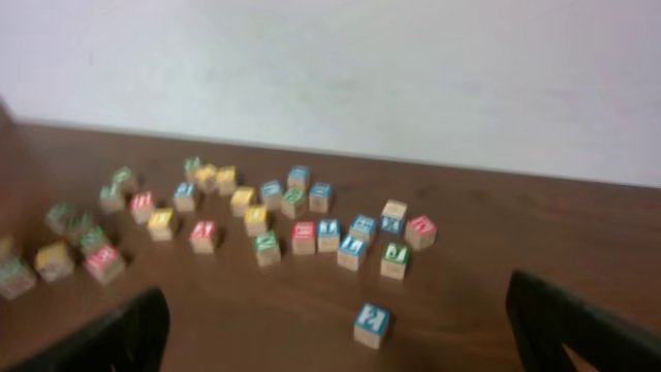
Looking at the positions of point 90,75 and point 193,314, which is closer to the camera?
point 193,314

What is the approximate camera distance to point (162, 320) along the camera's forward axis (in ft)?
0.303

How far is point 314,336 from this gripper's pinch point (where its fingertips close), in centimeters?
31.2

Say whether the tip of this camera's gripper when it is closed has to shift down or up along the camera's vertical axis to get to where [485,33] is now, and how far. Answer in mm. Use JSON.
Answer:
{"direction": "up", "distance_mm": 253}

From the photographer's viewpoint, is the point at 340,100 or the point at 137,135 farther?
the point at 137,135

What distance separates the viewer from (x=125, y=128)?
79.0 cm

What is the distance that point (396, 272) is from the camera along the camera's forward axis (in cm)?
42.5

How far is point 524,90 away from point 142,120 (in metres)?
0.767

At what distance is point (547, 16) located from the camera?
0.450 meters

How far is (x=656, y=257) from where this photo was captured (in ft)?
1.439

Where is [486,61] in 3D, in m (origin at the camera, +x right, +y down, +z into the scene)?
(0.241, -0.185, 0.502)

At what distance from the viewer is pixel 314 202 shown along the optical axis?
529 millimetres

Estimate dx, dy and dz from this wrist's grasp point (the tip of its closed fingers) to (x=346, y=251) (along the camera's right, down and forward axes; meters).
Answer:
(0.025, 0.052, 0.337)

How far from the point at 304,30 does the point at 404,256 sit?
38.9cm

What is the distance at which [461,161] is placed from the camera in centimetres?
61.4

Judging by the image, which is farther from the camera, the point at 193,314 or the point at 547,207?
the point at 547,207

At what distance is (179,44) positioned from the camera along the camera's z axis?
619 millimetres

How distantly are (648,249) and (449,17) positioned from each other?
1.376 feet

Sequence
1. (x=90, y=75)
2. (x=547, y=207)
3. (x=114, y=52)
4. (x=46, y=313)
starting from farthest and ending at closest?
1. (x=90, y=75)
2. (x=114, y=52)
3. (x=547, y=207)
4. (x=46, y=313)

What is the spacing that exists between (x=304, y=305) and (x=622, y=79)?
1.770 ft

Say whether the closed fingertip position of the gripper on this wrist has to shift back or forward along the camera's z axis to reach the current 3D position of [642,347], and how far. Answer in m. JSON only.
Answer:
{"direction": "back", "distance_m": 0.039}

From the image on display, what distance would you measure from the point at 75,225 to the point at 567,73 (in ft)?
2.490

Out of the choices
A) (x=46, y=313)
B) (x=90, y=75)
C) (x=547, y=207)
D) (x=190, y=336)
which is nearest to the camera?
(x=190, y=336)

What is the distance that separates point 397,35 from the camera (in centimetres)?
51.4

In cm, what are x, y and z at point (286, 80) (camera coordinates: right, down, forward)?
(-7.3, -18.9, 60.7)

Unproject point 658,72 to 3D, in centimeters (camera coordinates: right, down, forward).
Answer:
(45.3, -15.2, 45.6)

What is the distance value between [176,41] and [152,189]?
27.7cm
